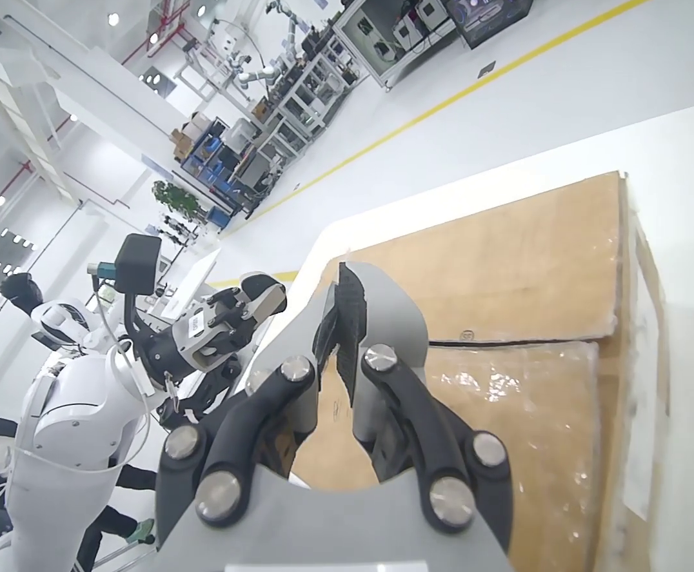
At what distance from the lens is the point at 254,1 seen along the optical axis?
5.082 meters

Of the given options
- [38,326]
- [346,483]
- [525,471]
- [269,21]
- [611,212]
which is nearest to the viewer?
[525,471]

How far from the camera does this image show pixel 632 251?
15.7 centimetres

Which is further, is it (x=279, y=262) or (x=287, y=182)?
(x=287, y=182)

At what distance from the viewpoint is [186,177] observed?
17.242ft

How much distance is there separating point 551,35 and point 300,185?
3.004 meters

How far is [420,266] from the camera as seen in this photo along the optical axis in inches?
10.80

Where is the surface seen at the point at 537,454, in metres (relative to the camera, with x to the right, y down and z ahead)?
(0.084, 0.075, 0.134)

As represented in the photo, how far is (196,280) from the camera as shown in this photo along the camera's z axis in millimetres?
2071

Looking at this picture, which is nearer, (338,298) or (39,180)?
(338,298)

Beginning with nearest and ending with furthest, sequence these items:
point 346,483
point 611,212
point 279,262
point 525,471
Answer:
point 525,471, point 611,212, point 346,483, point 279,262

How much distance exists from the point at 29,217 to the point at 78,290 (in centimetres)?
176.9

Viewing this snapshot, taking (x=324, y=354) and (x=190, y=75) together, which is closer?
(x=324, y=354)

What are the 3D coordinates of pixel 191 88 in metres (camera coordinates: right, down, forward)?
(-2.815, -3.545, 5.468)

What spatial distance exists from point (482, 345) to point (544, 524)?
90 mm

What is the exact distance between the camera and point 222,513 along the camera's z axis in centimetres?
5.2

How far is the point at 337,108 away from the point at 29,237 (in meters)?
6.190

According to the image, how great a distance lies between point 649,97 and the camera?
1.079 metres

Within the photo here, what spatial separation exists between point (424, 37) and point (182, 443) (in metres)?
3.824

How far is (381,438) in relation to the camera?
0.086 m

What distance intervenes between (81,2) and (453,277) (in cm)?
685.9

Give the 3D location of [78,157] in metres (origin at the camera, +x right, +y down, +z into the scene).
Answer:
(-5.191, -2.467, 5.717)

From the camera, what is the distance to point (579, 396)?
0.133 metres
